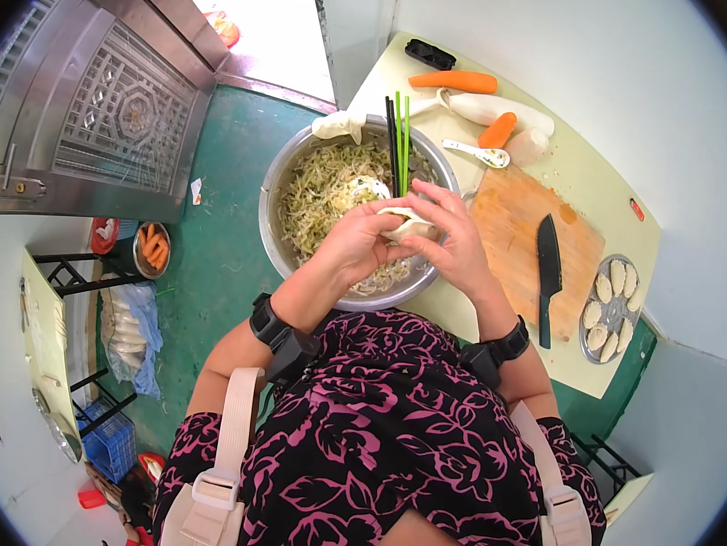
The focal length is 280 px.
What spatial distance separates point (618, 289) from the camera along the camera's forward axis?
531 millimetres

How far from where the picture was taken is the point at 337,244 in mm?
266

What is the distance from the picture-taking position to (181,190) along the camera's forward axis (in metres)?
1.171

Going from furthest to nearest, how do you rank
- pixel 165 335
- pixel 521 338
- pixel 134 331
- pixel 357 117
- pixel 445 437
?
1. pixel 165 335
2. pixel 134 331
3. pixel 357 117
4. pixel 521 338
5. pixel 445 437

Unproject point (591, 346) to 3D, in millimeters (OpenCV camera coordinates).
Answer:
(596, 189, 531)

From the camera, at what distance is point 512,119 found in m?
0.390

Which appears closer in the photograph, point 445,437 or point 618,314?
point 445,437

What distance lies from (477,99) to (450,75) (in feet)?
0.348

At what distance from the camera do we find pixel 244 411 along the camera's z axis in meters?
0.205

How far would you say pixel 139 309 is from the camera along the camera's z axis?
1.115m

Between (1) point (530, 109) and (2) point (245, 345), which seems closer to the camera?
(2) point (245, 345)

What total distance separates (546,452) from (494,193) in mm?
467

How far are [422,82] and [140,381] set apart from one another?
2043mm

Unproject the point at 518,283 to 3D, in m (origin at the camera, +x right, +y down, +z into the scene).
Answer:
(0.320, 0.021, 0.517)

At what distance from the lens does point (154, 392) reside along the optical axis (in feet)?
4.252

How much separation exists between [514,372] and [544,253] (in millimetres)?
328

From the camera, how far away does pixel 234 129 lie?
3.894 feet

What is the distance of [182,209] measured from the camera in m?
1.202

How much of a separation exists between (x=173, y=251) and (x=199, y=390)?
4.282ft

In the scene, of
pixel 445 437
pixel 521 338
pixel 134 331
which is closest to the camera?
pixel 445 437

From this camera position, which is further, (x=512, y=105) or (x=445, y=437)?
(x=512, y=105)

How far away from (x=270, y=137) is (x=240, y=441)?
132.6 cm

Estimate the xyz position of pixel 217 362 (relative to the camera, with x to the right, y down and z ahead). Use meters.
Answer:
(-0.173, 0.105, 0.287)
